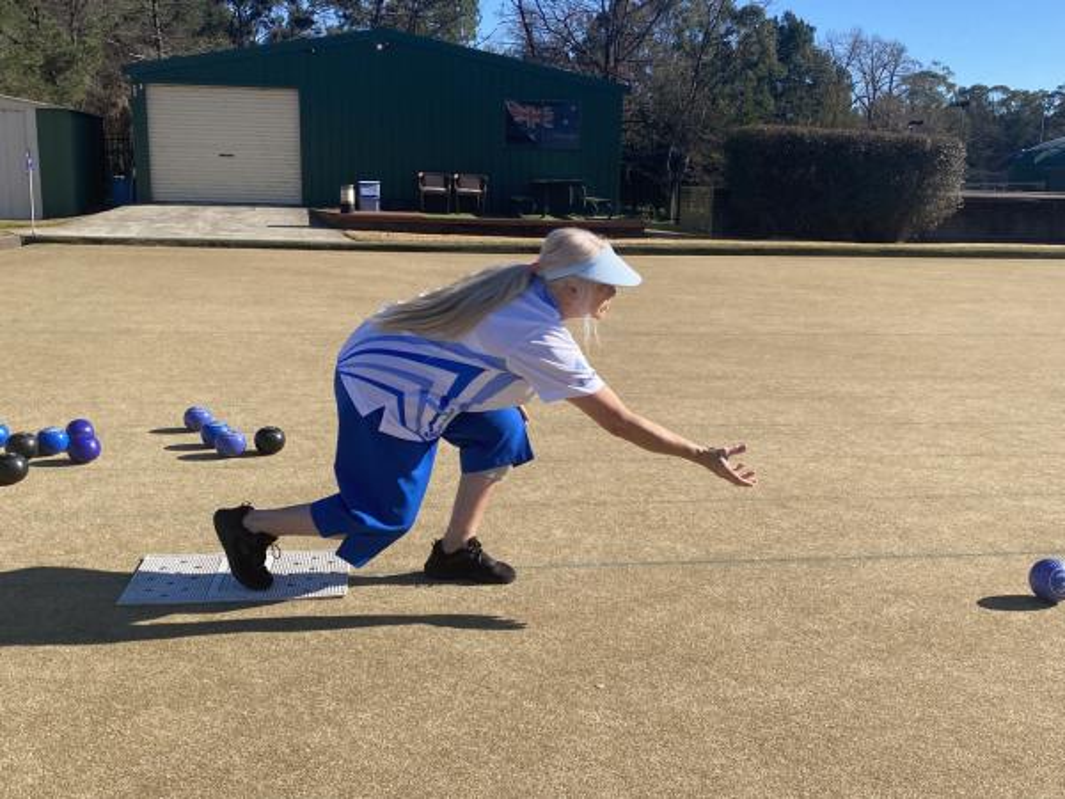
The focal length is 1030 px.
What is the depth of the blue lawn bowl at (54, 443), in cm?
523.0
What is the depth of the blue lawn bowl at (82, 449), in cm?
521.1
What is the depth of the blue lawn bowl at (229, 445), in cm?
539.5
